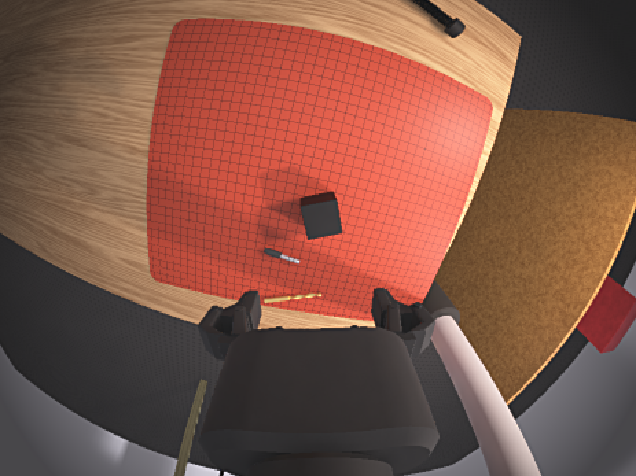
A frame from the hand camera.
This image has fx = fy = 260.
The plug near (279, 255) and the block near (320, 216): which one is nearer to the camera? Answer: block
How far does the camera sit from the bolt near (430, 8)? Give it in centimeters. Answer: 22.5
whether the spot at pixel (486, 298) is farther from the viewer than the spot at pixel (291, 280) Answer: yes
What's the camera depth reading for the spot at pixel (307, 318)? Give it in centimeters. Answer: 43.1
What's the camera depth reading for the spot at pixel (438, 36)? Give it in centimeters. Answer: 25.8
